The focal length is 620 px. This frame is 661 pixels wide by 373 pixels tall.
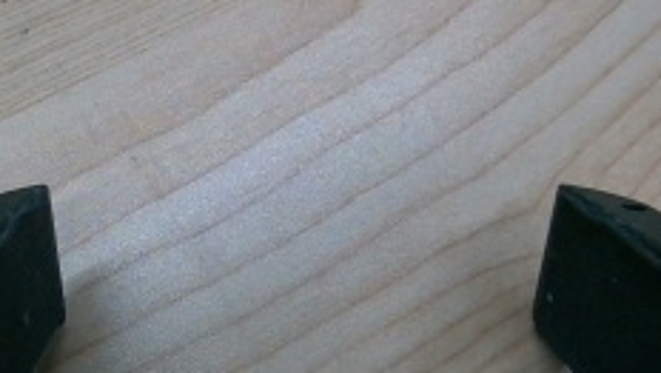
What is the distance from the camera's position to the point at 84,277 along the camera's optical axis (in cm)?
10.0

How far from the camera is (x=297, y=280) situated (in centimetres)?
10.4

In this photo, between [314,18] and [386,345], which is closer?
[386,345]

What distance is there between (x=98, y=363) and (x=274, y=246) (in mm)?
35

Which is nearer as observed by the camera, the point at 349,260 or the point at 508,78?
the point at 349,260

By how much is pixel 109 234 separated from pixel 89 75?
3.5cm

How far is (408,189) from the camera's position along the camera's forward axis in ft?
0.378

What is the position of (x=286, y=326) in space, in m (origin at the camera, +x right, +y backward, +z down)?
(-0.007, -0.100, 0.023)

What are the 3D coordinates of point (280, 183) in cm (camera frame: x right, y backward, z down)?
(-0.9, -11.3, 0.0)

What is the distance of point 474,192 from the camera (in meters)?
0.116

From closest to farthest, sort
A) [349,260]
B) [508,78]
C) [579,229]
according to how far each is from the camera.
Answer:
[579,229] → [349,260] → [508,78]

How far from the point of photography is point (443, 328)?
0.338 feet

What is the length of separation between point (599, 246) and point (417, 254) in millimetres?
34

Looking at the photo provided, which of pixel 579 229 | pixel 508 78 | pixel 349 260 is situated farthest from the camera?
pixel 508 78

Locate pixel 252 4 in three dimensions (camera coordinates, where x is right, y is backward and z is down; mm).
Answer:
(-17, -132, -38)

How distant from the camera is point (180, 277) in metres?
0.102

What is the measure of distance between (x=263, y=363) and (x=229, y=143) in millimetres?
42

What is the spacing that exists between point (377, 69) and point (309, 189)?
0.031m

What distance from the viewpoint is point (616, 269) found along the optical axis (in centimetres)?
7.8

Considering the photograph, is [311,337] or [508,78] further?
[508,78]

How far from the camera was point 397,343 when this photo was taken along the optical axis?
10.1 cm

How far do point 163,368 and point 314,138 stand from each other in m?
0.050

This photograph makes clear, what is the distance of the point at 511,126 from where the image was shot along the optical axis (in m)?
0.124
